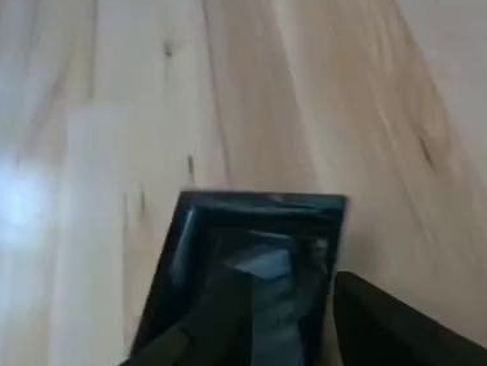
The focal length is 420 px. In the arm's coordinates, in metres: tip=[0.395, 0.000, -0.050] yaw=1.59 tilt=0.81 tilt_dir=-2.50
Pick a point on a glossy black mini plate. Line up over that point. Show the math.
Glossy black mini plate: at (261, 234)
Going straight down, the gripper lands at: (303, 296)
Gap right in the picture ≈ -0.014 m
Gap up in the picture ≈ 0.018 m
Picture right, in the arm's axes = (cos(yaw), sin(yaw)) = (cos(1.59), sin(1.59)) = (-0.019, 1.000)
Picture up, in the arm's axes = (-sin(yaw), cos(yaw)) = (-1.000, -0.019)
Move = gap right * picture right + gap up * picture up = -0.014 * (-0.019, 1.000) + 0.018 * (-1.000, -0.019) = (-0.018, -0.014) m
New position = tip + move = (0.395, 0.000) + (-0.018, -0.014) = (0.377, -0.014) m
Distance to move = sqrt((-0.018)^2 + (-0.014)^2) = 0.023 m
Already lined up (within 0.02 m)? 0.023 >= 0.02, so no
